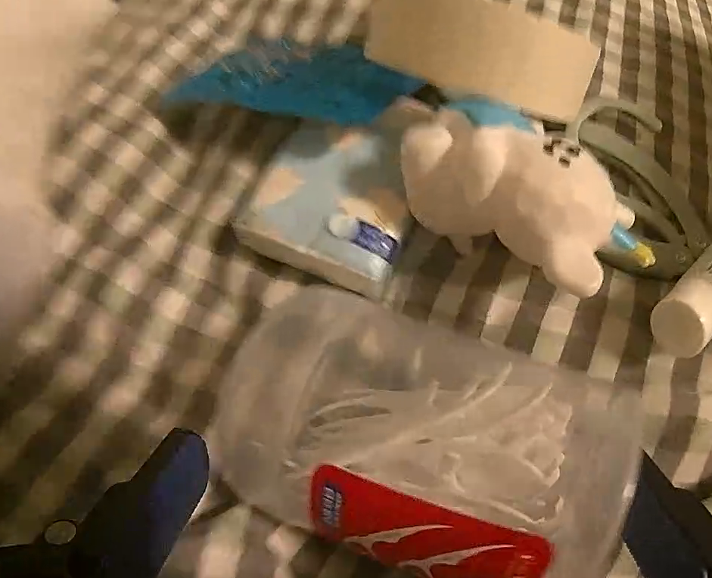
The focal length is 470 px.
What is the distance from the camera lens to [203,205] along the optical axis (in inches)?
6.34

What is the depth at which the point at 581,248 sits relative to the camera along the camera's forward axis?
0.110 meters

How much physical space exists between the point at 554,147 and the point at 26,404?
0.176 m

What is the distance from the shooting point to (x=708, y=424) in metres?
0.098

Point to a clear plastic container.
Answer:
[426,436]

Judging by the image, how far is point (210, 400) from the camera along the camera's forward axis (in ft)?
0.447

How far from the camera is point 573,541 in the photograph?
7.2 cm

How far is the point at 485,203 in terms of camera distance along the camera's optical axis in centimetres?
11.7

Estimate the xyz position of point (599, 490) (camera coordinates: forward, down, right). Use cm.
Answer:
(7.5, 3.9, 4.6)

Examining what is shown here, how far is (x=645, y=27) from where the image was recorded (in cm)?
18.5

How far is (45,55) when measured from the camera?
0.083 meters

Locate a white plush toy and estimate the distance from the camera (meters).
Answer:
(518,193), 0.112 meters

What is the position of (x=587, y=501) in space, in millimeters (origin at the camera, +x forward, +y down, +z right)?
(75, 41, 43)

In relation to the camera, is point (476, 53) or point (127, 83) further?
point (127, 83)

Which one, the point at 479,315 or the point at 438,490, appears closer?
the point at 438,490

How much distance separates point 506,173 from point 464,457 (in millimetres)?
71

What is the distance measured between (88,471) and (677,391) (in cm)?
17.2

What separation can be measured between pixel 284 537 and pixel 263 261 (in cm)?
8.6

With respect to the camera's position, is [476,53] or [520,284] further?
[520,284]
